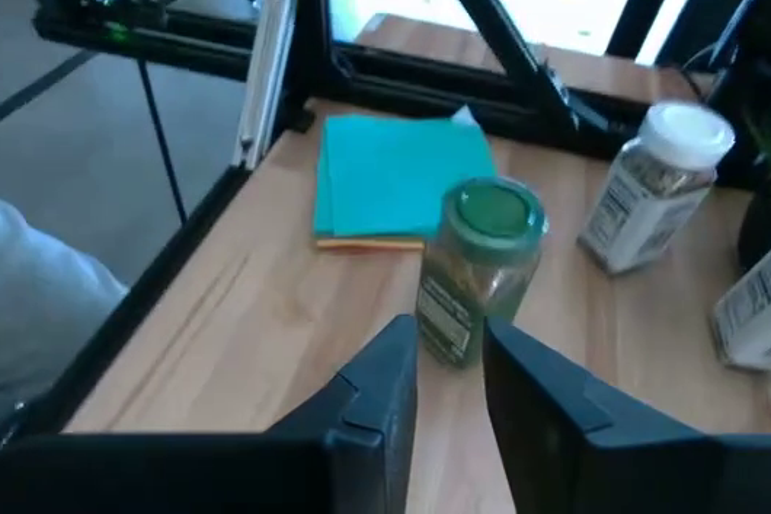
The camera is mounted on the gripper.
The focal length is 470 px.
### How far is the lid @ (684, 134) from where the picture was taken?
24.6cm

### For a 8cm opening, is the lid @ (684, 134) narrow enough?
yep

